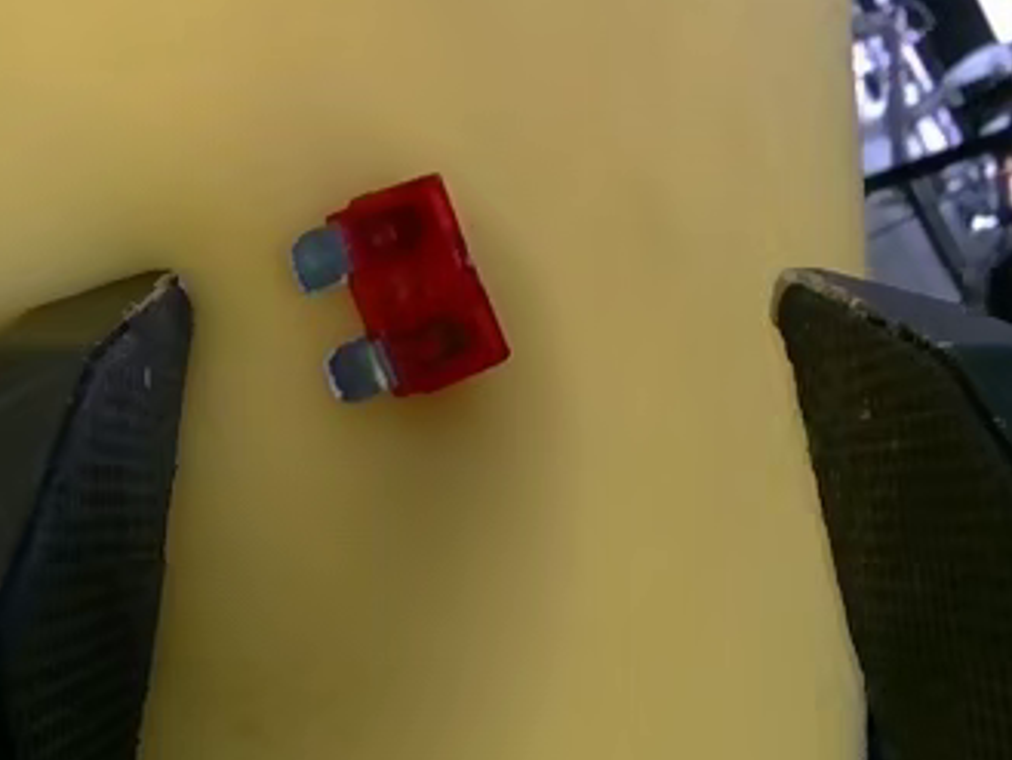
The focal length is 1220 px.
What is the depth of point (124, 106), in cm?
9.7
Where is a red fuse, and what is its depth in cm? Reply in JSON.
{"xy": [395, 247], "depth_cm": 10.5}
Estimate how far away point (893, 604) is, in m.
0.078
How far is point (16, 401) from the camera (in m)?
0.067
